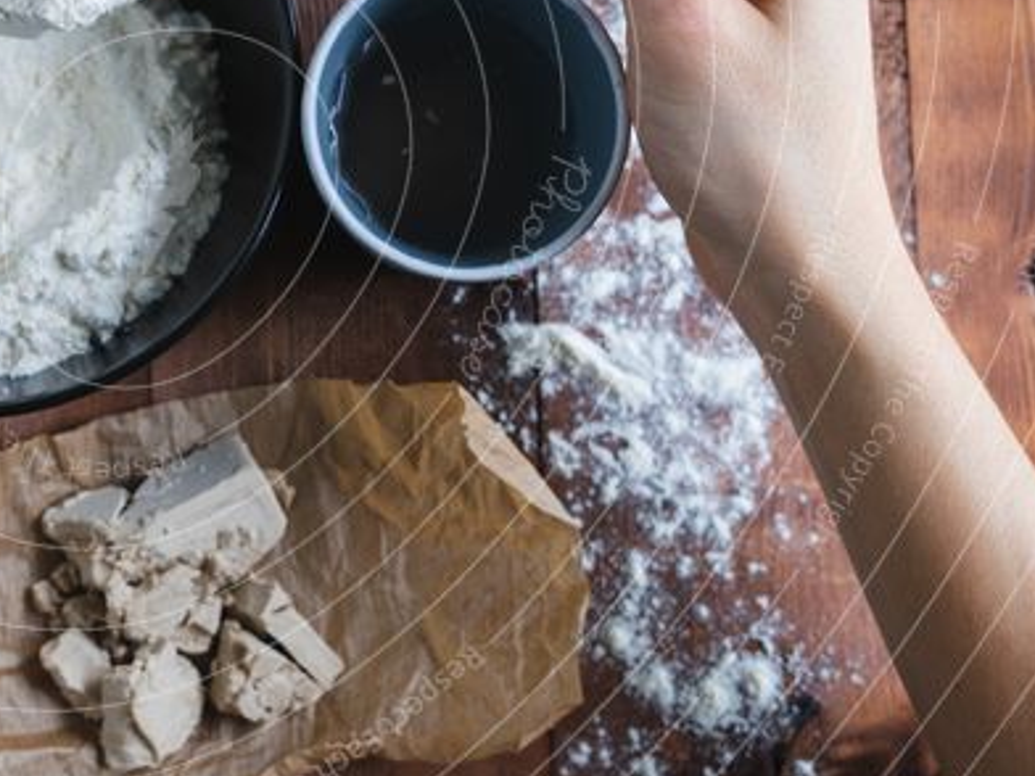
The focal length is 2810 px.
Give me the depth of the small dark blue cup near x=466, y=117.
(1) 105.8 cm
(2) 69.9 cm
2
What depth would a depth sensor at the camera report for the spot at x=225, y=684?
(1) 119.4 cm
(2) 69.0 cm
2
Give the 3D distance separating the small dark blue cup near x=466, y=117 and the brown parchment paper near x=349, y=563.
(1) 17.2 cm
(2) 11.5 cm
(3) 7.7 cm
2
Say the depth of the brown parchment paper near x=349, y=563.
(1) 70.3 cm
(2) 153.1 cm
1
